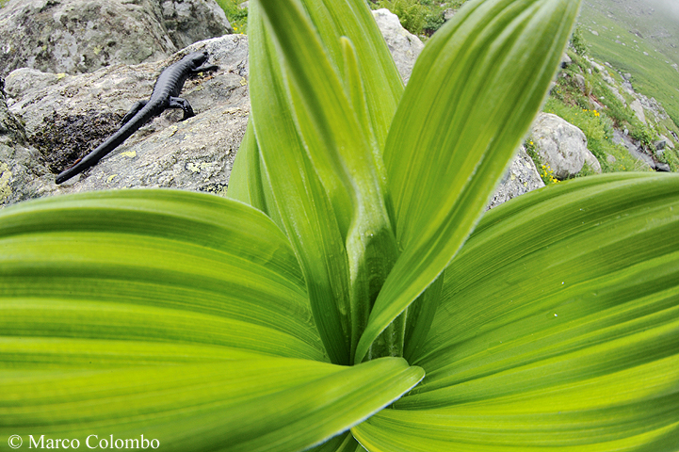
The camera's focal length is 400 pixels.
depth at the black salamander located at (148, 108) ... 9.9in
